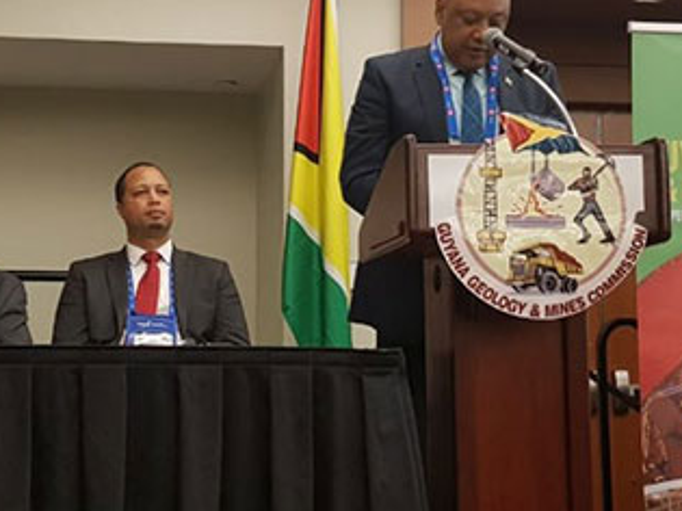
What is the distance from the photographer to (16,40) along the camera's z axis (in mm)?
4078

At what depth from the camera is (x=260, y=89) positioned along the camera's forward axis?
478 cm

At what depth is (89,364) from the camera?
1722 mm

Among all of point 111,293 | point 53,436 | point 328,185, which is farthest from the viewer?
point 328,185

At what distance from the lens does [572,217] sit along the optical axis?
188 centimetres

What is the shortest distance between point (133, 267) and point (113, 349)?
147cm

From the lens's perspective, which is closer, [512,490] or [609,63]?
[512,490]

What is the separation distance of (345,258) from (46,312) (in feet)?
4.78

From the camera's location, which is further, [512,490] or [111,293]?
[111,293]

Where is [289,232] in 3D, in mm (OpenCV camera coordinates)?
(-169, -73, 3924)

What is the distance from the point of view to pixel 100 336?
3061 mm

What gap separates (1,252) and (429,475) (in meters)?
3.06

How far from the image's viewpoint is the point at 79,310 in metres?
3.08

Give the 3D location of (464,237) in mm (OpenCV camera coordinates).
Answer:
(181, -27, 1831)

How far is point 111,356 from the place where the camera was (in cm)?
173

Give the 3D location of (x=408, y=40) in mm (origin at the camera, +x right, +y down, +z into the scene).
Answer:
(226, -738, 4237)

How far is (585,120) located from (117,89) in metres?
1.90

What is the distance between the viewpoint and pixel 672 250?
120 inches

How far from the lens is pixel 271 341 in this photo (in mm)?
4591

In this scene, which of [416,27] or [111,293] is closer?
[111,293]

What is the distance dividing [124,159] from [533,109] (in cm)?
274

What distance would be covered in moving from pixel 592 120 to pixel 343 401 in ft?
11.5

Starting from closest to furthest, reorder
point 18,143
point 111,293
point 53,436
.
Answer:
point 53,436, point 111,293, point 18,143
